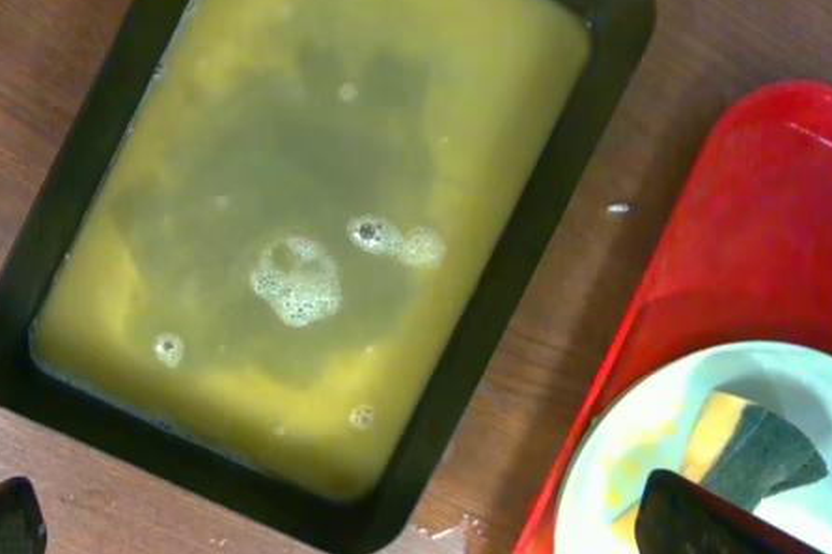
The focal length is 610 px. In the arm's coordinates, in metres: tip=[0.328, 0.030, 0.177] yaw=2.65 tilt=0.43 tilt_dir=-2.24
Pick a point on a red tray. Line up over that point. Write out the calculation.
Red tray: at (804, 211)
Where the gripper would land: (309, 353)
Error right in the image ≈ 0.246 m
Error up in the image ≈ 0.070 m
Image right, in the arm's axes = (cos(yaw), sin(yaw)) = (cos(2.65), sin(2.65)) = (-0.882, 0.472)
Image up, in the arm's axes = (-sin(yaw), cos(yaw)) = (-0.472, -0.882)
Move = error right × image right + error up × image up = 0.246 × (-0.882, 0.472) + 0.070 × (-0.472, -0.882) = (-0.250, 0.054) m
Goal = tip + move = (0.328, 0.030) + (-0.250, 0.054) = (0.078, 0.084) m
Length of the move = √((-0.250)² + 0.054²) = 0.256 m
Lined up already (within 0.02 m)? 0.256 ≥ 0.02, so no
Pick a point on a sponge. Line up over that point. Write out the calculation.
Sponge: at (750, 457)
Where the gripper would land: (309, 353)
Error right in the image ≈ 0.197 m
Error up in the image ≈ -0.044 m
Image right, in the arm's axes = (cos(yaw), sin(yaw)) = (cos(2.65), sin(2.65)) = (-0.882, 0.472)
Image up, in the arm's axes = (-sin(yaw), cos(yaw)) = (-0.472, -0.882)
Move = error right × image right + error up × image up = 0.197 × (-0.882, 0.472) + (-0.044) × (-0.472, -0.882) = (-0.153, 0.132) m
Goal = tip + move = (0.328, 0.030) + (-0.153, 0.132) = (0.175, 0.162) m
Length of the move = √((-0.153)² + 0.132²) = 0.202 m
Lined up already (within 0.02 m)? 0.202 ≥ 0.02, so no
